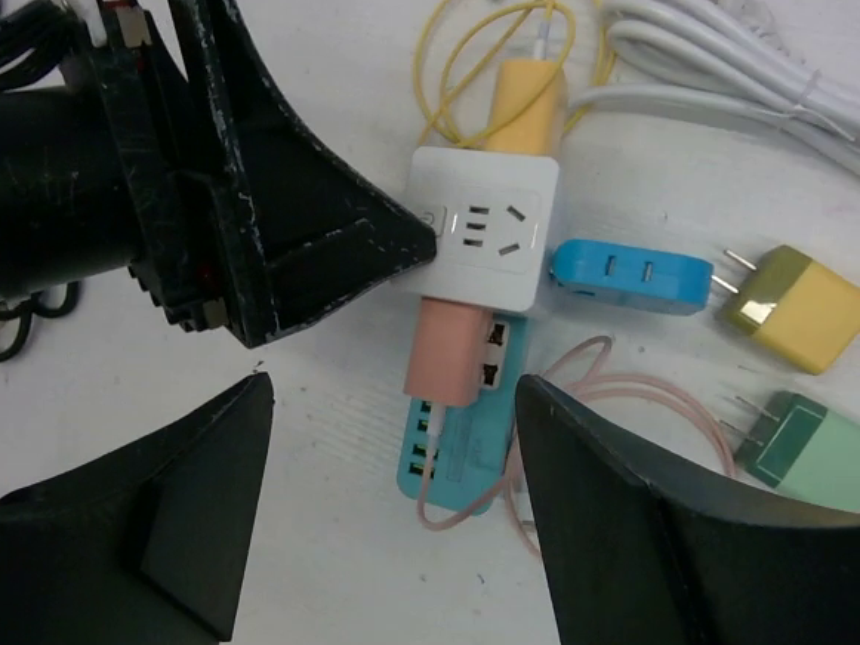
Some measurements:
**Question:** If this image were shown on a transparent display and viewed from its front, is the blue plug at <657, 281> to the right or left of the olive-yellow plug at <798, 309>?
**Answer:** Left

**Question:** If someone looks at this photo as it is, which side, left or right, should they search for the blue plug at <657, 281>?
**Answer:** Right

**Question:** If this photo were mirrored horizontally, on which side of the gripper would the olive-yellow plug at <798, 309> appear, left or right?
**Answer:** Left

